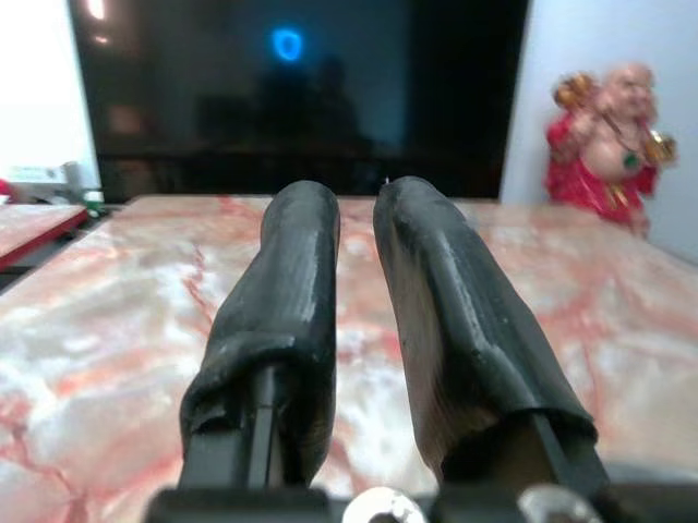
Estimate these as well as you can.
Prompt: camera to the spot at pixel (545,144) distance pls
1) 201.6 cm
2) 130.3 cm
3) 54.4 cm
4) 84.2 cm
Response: 2

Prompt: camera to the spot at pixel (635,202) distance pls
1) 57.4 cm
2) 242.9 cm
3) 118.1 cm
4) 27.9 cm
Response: 3

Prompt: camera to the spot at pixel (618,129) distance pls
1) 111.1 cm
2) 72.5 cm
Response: 1

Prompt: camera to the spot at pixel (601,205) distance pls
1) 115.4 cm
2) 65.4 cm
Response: 1

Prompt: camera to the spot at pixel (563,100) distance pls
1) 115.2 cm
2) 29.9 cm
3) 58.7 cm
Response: 1

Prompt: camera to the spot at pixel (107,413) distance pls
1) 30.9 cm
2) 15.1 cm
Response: 1

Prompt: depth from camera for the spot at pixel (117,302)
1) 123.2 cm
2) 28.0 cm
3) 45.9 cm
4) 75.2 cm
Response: 3

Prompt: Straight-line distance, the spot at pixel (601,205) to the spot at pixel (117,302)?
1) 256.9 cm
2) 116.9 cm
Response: 2

